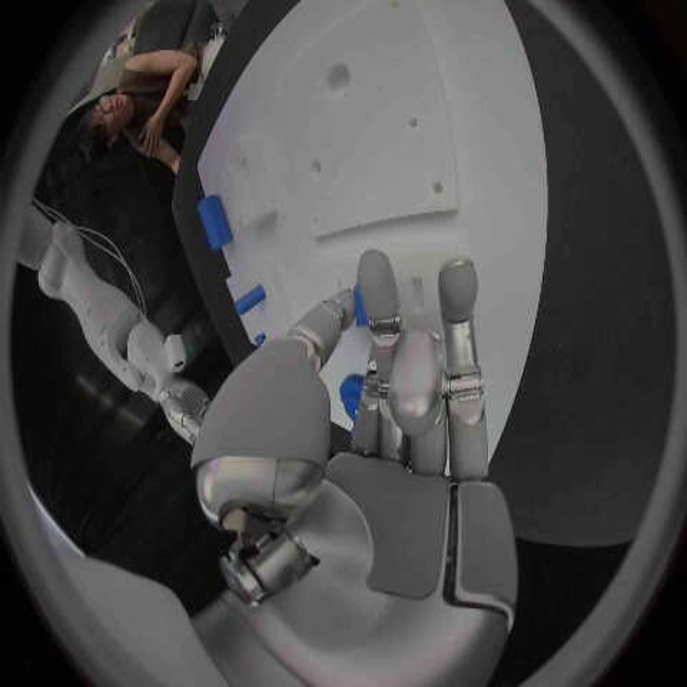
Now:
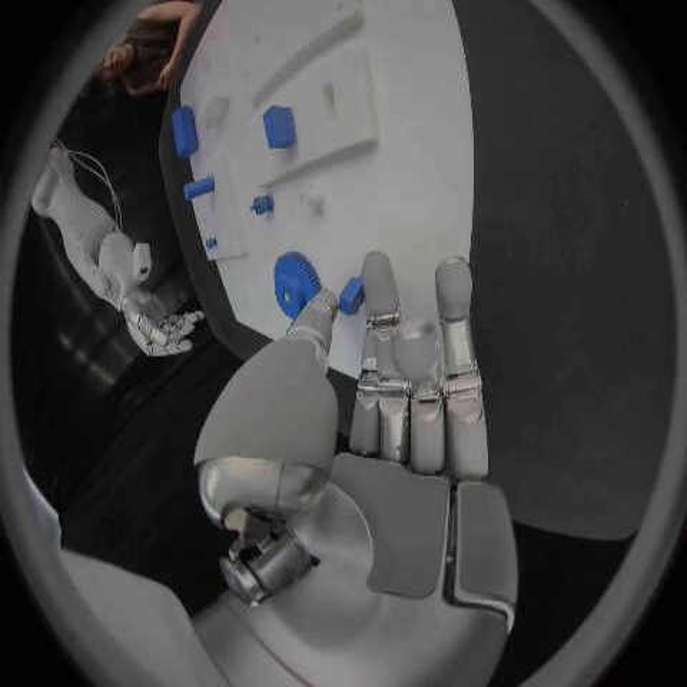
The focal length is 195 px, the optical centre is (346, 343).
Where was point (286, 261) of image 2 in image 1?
[358, 387]
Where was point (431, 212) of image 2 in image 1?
[491, 376]
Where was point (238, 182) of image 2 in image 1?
[292, 299]
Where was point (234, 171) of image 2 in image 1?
[286, 286]
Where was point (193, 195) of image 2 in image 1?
[244, 311]
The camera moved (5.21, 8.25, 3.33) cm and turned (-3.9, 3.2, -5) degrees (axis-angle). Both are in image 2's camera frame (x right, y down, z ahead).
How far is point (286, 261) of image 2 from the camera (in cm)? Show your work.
Same point in image 1: (358, 387)
Lens distortion: too large to triangulate
Estimated depth: about 16.5 cm
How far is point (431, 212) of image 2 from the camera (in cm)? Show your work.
Same point in image 1: (491, 376)
Lens distortion: too large to triangulate
Estimated depth: about 9.8 cm
